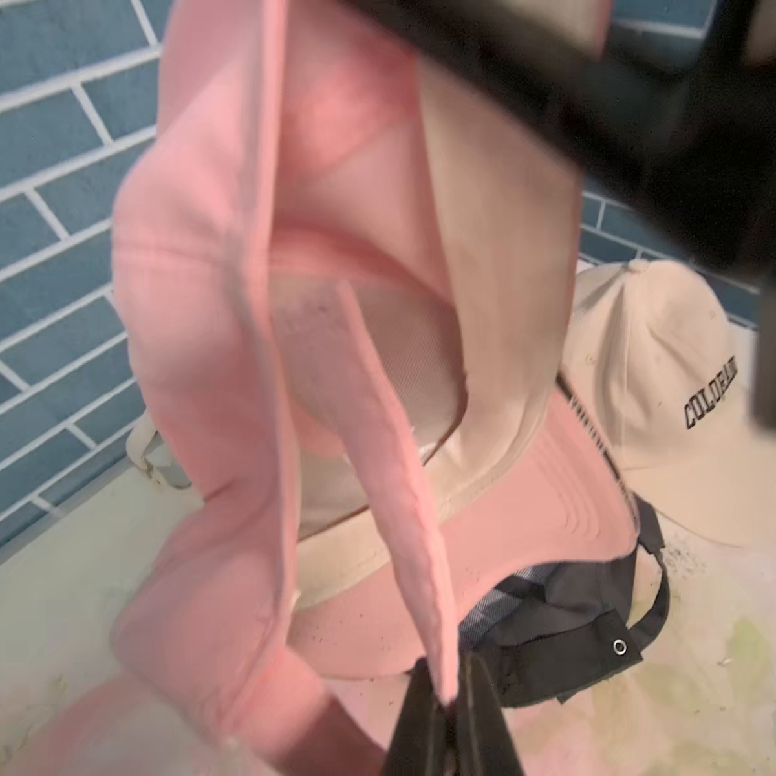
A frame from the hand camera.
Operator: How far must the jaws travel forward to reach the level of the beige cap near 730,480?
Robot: 24.1 cm.
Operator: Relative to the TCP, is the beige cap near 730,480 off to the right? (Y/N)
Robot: Y.
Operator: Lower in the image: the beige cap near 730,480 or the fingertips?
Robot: The fingertips.
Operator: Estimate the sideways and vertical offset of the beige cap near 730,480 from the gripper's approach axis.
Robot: Right: 24.0 cm, then down: 12.3 cm.
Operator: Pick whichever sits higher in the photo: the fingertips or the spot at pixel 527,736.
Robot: The fingertips.
